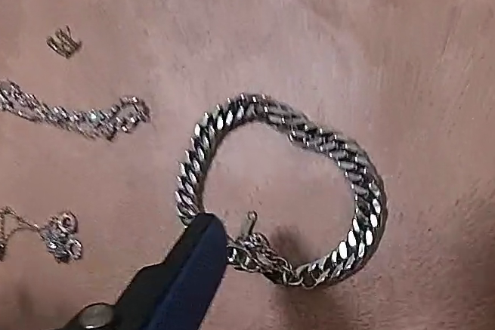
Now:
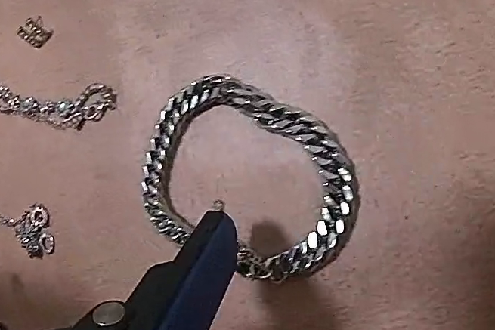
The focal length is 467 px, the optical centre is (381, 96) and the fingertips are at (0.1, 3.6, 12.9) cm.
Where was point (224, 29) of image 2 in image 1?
[257, 49]
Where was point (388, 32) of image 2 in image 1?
[414, 57]
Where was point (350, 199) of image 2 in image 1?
[379, 213]
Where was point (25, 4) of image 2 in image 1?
[51, 14]
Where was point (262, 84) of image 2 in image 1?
[295, 103]
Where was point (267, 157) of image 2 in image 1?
[301, 172]
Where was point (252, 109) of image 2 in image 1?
[287, 127]
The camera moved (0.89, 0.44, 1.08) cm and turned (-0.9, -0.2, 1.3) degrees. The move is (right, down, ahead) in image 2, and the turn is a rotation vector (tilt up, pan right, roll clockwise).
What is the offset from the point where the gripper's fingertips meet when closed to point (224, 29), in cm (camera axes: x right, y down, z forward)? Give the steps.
Same point in image 1: (257, 49)
Lens distortion: too large to triangulate
Depth by eye: about 14.5 cm
Right of the camera: about -5.1 cm
Down from the camera: about -2.2 cm
From the fingertips = (right, down, depth) - fingertips = (-5.1, -2.2, 14.5) - (0.1, 3.6, 12.9) = (-5.2, -5.8, 1.6) cm
Is that point where the fingertips would close? no
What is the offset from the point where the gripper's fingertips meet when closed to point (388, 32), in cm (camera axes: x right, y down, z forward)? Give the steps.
Same point in image 1: (414, 57)
Lens distortion: small
Corrected for the turn = (414, 57) rotated by (0.9, 0.2, -1.3) degrees = (415, 49)
Disparity in x = 415 - 388 = 27 px
Pixels from centre = 415 - 381 = 34 px
Depth = (focal length * move right - pixels from centre * move ahead) / disparity = (467 * 0.89 - 34 * 1.08) / 27 = (415.63 - 36.72) / 27 = 378.91 / 27 = 14.0 cm
Right of the camera = (x - centre x) * depth / focal length = (388 - 381) * 14.0 / 467 = 0.2 cm
Down from the camera = (y - centre y) * depth / focal length = (32 - 96) * 14.0 / 467 = -1.9 cm
From the fingertips = (right, down, depth) - fingertips = (0.2, -1.9, 14.0) - (0.1, 3.6, 12.9) = (0.1, -5.5, 1.1) cm
Is that point where the fingertips would close? no
